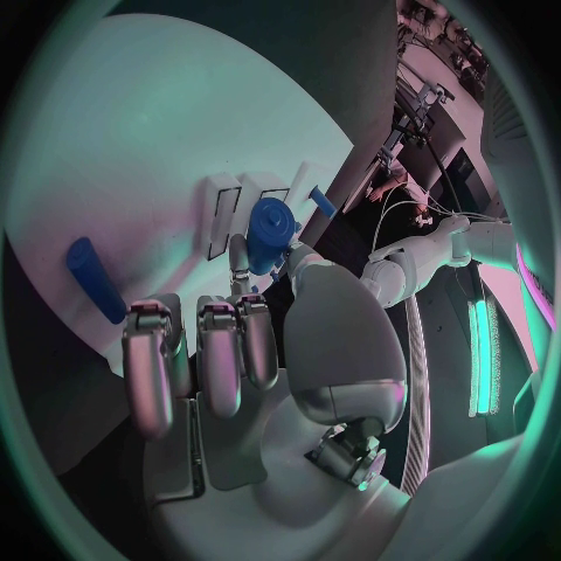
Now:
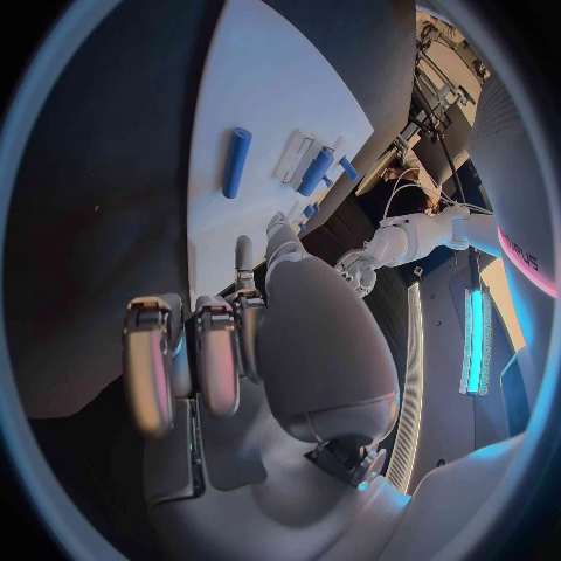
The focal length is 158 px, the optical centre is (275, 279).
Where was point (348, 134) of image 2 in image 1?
[316, 157]
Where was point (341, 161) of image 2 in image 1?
[312, 194]
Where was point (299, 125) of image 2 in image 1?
[206, 171]
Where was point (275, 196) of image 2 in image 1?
[214, 269]
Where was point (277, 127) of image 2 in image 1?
[156, 195]
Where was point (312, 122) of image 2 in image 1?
[235, 155]
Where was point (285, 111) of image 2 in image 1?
[158, 163]
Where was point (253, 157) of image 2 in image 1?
[136, 252]
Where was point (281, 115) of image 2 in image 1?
[150, 173]
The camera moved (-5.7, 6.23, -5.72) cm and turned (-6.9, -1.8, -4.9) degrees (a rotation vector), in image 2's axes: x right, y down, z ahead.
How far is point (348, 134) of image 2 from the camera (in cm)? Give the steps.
Match in image 1: (316, 157)
Lens distortion: too large to triangulate
Depth by eye ≈ 20.1 cm
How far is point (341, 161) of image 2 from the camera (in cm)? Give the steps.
Match in image 1: (312, 194)
Lens distortion: too large to triangulate
Depth by eye ≈ 24.8 cm
